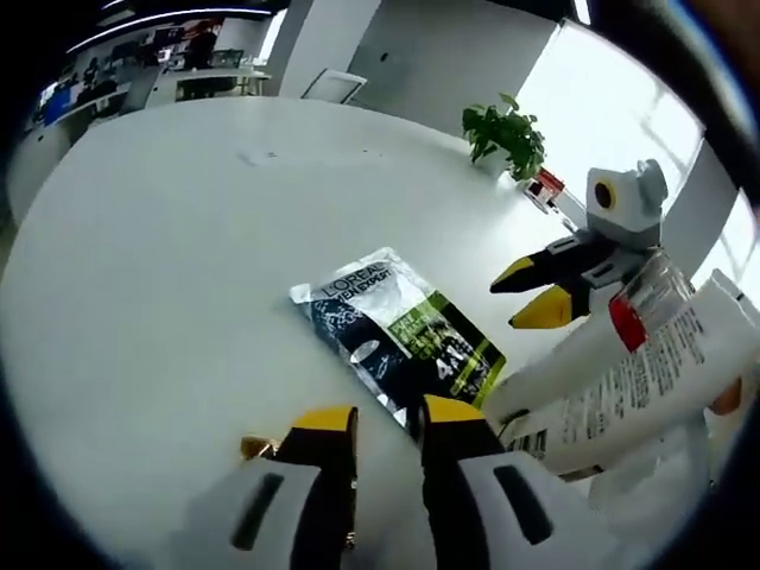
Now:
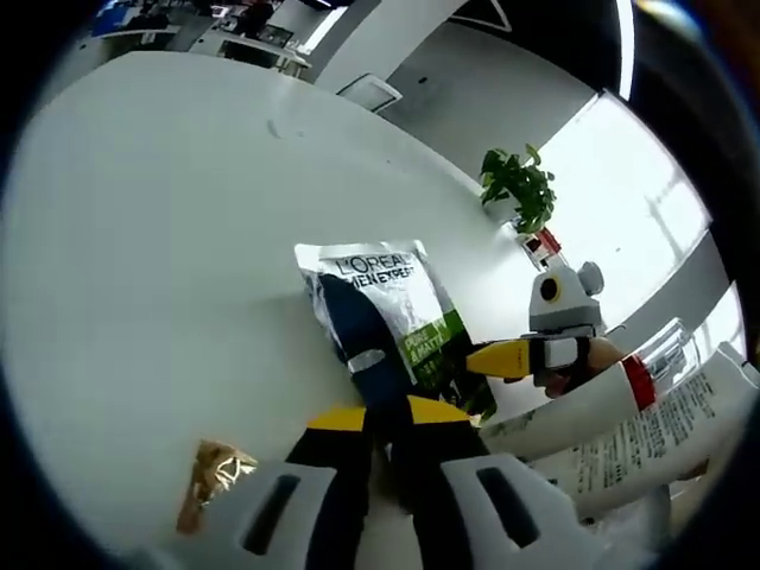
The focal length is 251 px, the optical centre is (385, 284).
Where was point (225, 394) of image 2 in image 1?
[254, 398]
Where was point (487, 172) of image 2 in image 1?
[470, 130]
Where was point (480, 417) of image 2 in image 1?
[489, 374]
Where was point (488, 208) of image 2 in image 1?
[480, 164]
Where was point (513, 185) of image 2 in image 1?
[498, 137]
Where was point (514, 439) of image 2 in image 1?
[518, 393]
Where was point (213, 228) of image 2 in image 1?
[215, 270]
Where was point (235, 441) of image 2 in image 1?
[268, 432]
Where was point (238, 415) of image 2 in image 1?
[267, 412]
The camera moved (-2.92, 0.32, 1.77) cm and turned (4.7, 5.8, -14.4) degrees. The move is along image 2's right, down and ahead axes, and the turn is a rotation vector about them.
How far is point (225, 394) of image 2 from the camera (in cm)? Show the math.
In image 1: (254, 398)
Lens distortion: too large to triangulate
Depth by eye ≈ 8.4 cm
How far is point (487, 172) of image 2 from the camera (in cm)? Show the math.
In image 1: (470, 130)
Lens distortion: too large to triangulate
Depth by eye ≈ 85.7 cm
